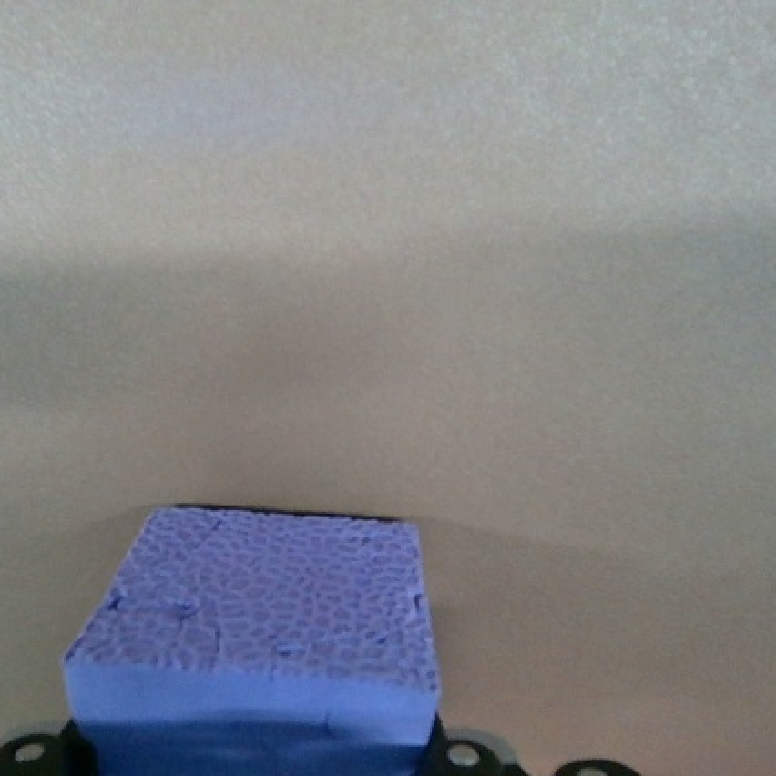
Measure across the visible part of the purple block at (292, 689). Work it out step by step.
Physical size: about 6.0 cm
Opposite edges: (68, 691), (438, 688)
Apparent size = sqrt((438 - 68)^2 + (691 - 688)^2) = 370 px
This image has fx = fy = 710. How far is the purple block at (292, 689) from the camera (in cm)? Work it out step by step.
Depth = focal length * physical size / apparent size = 710 * 6.0 / 370 = 11.5 cm
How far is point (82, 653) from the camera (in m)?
0.115
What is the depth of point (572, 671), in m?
0.177
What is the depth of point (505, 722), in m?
0.183
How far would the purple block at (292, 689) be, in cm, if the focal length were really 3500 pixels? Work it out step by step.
Depth = focal length * physical size / apparent size = 3500 * 6.0 / 370 = 56.8 cm
